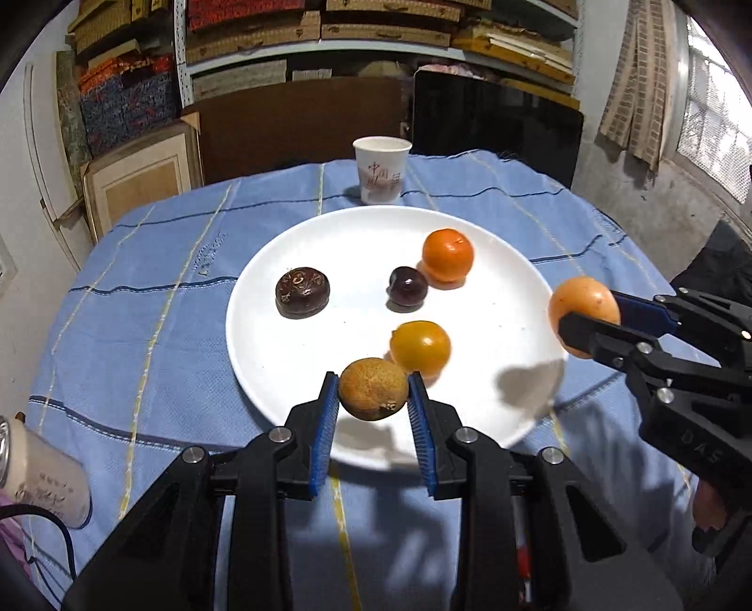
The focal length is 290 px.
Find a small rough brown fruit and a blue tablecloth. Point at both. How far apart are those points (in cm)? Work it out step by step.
Small rough brown fruit: pixel (374, 389), depth ≈ 10.5 cm
Blue tablecloth: pixel (140, 329), depth ≈ 21.2 cm
Difference in the image plane ≈ 22.4 cm
Depth difference = 21.2 - 10.5 = 10.7 cm
Distance = sqrt(difference in the image plane^2 + depth difference^2) = sqrt(22.4^2 + 10.7^2) = 24.8 cm
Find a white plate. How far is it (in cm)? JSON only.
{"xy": [352, 251], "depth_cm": 27.2}
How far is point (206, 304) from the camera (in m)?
0.238
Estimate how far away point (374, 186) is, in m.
0.338
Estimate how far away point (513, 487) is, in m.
0.061
